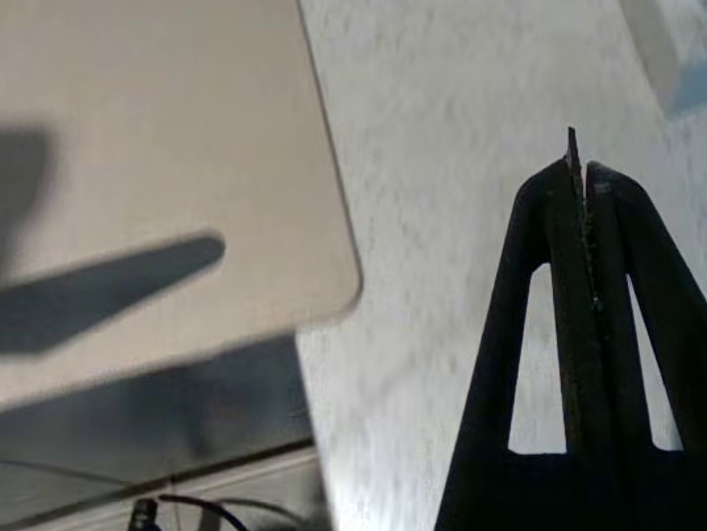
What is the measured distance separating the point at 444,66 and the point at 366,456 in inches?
6.22

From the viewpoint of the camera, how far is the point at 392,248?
325 mm

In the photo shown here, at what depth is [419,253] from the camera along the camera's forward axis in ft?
1.06

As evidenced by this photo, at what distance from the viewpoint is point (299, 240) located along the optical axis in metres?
0.33

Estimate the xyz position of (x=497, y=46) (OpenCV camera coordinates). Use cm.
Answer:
(6.0, -9.1, 34.4)

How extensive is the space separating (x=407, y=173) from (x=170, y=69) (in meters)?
0.11

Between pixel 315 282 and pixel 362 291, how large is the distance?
18 mm

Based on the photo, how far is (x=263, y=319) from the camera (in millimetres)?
324

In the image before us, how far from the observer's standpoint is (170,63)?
358mm

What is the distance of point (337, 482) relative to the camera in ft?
0.99

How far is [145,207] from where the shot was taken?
0.34 meters

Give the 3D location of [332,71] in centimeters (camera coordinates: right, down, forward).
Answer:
(-0.7, -8.0, 35.0)

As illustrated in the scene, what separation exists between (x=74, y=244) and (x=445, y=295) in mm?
144

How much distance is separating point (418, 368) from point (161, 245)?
11.0 centimetres

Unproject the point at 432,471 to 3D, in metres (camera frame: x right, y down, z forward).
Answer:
(0.029, 0.072, 0.299)

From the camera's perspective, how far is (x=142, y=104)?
355 mm

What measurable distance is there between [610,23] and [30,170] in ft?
0.80

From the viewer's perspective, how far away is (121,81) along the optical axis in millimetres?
359
